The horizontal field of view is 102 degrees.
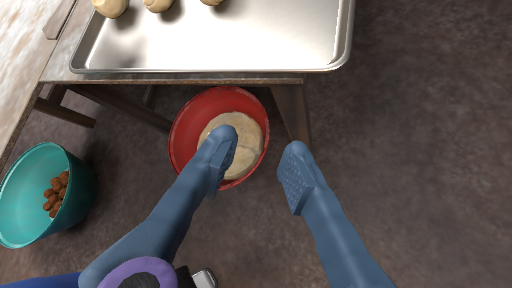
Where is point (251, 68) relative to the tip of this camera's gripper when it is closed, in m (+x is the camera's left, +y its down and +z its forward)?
(0.006, -0.084, 0.077)

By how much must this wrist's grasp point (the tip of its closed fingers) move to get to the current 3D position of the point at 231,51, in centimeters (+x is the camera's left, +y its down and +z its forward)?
(3.1, -11.7, 11.3)

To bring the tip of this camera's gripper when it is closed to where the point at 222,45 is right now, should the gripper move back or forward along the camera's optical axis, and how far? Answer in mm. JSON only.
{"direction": "forward", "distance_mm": 120}

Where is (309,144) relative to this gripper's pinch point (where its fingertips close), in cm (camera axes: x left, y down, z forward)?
(-19.9, -0.4, 64.0)

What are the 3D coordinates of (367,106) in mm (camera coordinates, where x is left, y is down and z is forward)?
(-482, -162, 896)

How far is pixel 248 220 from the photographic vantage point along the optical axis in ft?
2.95

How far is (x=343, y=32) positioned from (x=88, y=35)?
37.5 cm

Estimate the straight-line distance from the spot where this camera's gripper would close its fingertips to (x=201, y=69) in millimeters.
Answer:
145

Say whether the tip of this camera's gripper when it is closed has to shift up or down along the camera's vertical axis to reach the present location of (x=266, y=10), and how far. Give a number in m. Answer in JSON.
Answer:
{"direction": "up", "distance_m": 0.168}

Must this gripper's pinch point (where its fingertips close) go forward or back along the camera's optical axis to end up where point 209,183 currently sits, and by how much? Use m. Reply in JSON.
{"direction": "back", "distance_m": 0.036}

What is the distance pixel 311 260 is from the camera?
79.0 cm

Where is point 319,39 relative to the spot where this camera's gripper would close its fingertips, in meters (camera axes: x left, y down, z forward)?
(-0.066, -0.117, 0.084)

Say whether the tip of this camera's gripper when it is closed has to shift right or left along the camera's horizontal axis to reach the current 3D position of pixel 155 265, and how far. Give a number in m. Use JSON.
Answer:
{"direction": "left", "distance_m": 0.027}

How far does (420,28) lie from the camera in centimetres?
93.0

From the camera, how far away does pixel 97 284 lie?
0.05 metres

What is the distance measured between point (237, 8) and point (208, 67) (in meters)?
0.10

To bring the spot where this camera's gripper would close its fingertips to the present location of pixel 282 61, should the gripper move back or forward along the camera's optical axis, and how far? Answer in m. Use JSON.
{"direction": "forward", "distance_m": 0.089}

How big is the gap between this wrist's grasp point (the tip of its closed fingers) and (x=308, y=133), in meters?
0.57

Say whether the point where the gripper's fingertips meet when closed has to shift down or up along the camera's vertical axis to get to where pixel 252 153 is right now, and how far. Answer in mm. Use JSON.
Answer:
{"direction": "down", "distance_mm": 35}

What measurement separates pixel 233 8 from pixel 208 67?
0.334 ft
